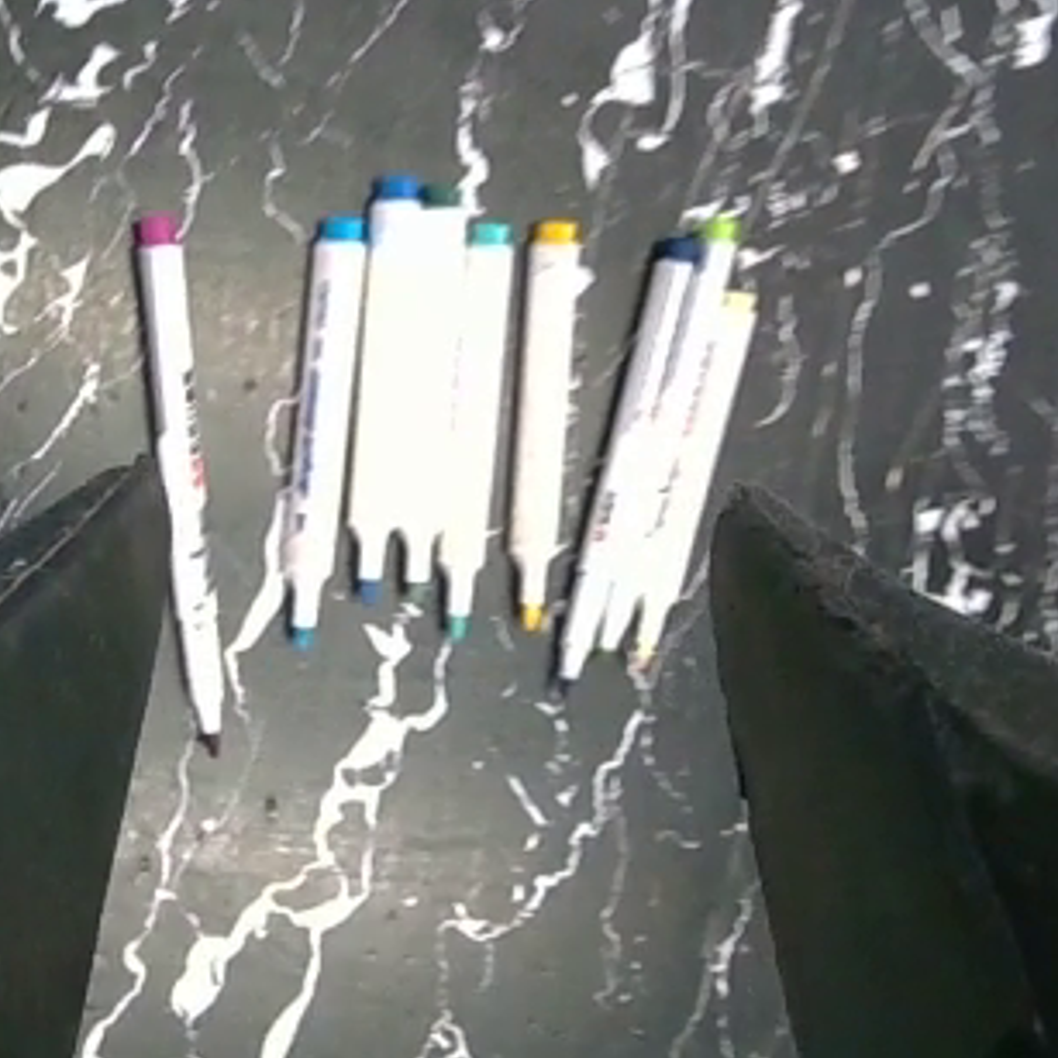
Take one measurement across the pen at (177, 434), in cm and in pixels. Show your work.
Real span: about 13.3 cm
Edges: (156, 214), (208, 749)
Span in pixels = sqrt((208 - 156)^2 + (749 - 214)^2) = 538 px
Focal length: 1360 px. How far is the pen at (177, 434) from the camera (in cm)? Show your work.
Depth = focal length * real span / span in pixels = 1360 * 13.3 / 538 = 33.6 cm
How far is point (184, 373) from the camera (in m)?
0.336
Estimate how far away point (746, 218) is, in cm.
41.0
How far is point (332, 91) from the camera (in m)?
0.360
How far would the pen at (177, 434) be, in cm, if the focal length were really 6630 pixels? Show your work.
Depth = focal length * real span / span in pixels = 6630 * 13.3 / 538 = 163.9 cm
